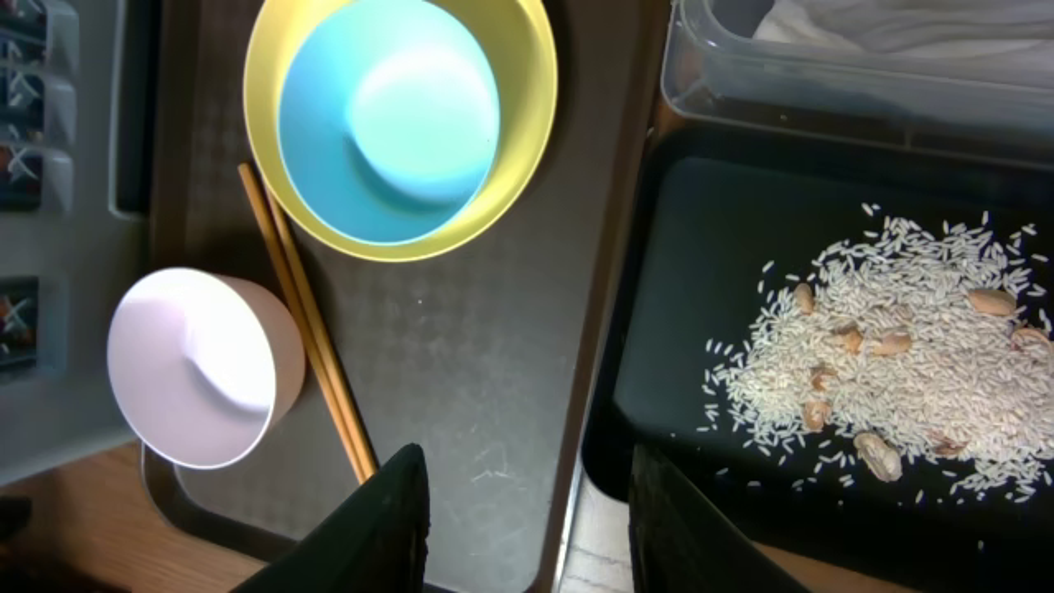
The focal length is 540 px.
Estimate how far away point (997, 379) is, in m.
0.248
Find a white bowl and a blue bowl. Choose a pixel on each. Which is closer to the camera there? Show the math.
White bowl: pixel (203, 346), depth ≈ 35.9 cm
Blue bowl: pixel (389, 112), depth ≈ 30.6 cm
Depths: 30.6 < 35.9
Closer: blue bowl
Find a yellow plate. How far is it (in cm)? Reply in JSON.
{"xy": [506, 30], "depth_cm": 28.6}
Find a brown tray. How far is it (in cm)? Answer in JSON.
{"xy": [466, 328], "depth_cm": 31.5}
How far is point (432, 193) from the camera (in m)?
0.306
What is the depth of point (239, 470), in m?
0.366
